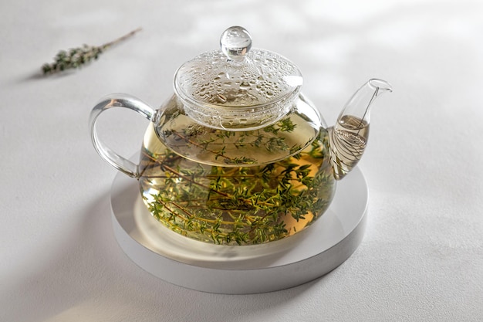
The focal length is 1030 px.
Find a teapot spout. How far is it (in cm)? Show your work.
Pixel: (353, 127)
Edge pixels: (334, 176), (374, 79)
Size in pixels = √((374 − 334)² + (176 − 79)²) = 105 px
True size ≈ 7.0 cm
Distance = focal length × true size / size in pixels = 1030 × 7.0 / 105 = 68.7 cm
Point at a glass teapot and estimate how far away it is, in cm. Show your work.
Pixel: (240, 147)
Edge pixels: (103, 158), (367, 135)
Size in pixels = √((367 − 103)² + (158 − 135)²) = 265 px
True size ≈ 17.4 cm
Distance = focal length × true size / size in pixels = 1030 × 17.4 / 265 = 67.6 cm
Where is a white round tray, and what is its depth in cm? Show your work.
Pixel: (236, 258)
Edge pixels: (120, 246), (361, 239)
Size in pixels = √((361 − 120)² + (246 − 239)²) = 241 px
True size ≈ 16.1 cm
Distance = focal length × true size / size in pixels = 1030 × 16.1 / 241 = 68.8 cm
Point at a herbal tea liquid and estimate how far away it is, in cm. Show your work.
Pixel: (234, 183)
Edge pixels: (140, 177), (333, 189)
Size in pixels = √((333 − 140)² + (189 − 177)²) = 193 px
True size ≈ 12.7 cm
Distance = focal length × true size / size in pixels = 1030 × 12.7 / 193 = 67.8 cm
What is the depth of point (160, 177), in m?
0.693
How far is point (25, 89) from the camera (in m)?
0.924
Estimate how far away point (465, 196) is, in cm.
77.7
